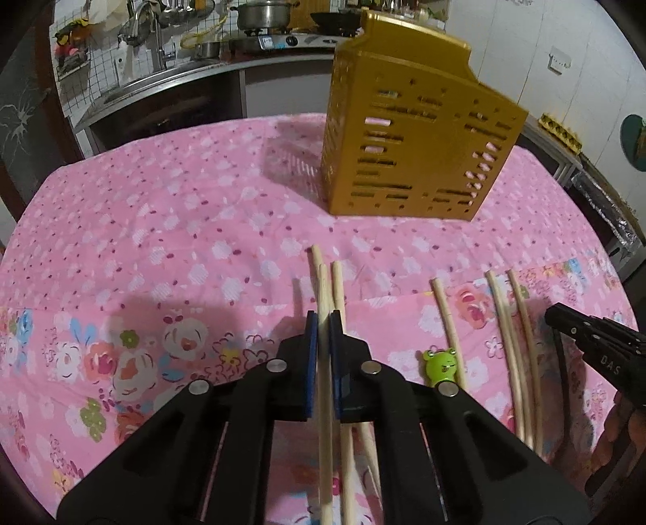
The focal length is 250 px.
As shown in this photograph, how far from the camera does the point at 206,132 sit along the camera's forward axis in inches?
10.60

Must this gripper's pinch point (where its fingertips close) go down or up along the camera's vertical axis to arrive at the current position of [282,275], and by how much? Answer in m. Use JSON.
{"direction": "up", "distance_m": 0.023}

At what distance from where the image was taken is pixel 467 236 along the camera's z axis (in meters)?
0.204

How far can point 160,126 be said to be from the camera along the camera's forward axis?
670 mm

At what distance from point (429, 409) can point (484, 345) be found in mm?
118

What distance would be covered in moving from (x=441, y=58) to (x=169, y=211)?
0.279 metres

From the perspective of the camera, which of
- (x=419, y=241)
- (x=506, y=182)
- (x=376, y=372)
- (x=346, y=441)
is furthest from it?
(x=506, y=182)

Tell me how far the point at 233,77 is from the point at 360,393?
0.991 meters

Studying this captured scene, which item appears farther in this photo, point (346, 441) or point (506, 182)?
point (506, 182)

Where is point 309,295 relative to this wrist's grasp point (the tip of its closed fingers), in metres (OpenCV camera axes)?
(-0.008, -0.011, 0.025)

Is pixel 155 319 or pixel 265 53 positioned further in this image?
pixel 265 53

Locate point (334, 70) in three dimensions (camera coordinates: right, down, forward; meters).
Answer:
(0.009, -0.146, 0.155)

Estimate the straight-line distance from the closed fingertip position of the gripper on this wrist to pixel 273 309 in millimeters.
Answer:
34

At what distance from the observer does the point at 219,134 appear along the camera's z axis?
0.267 meters

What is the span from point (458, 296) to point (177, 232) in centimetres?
22.2

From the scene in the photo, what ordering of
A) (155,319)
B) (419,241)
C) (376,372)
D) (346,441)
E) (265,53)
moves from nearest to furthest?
1. (376,372)
2. (346,441)
3. (155,319)
4. (419,241)
5. (265,53)

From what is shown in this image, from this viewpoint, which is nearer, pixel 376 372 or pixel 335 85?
pixel 376 372

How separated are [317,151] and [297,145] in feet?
0.082

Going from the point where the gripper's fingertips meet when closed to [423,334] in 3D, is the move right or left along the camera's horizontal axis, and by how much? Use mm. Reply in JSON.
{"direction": "right", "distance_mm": 65}

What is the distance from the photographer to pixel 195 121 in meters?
0.764

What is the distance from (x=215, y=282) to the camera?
0.153 metres

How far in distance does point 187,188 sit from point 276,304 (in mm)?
145

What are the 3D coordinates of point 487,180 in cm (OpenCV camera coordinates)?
(14.8, -6.9, 18.0)

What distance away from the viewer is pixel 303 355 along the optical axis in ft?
0.273

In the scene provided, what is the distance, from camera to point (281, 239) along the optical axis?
179 millimetres

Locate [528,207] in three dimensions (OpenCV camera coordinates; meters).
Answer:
(0.291, -0.071, 0.259)

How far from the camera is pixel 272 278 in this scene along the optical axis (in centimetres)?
16.0
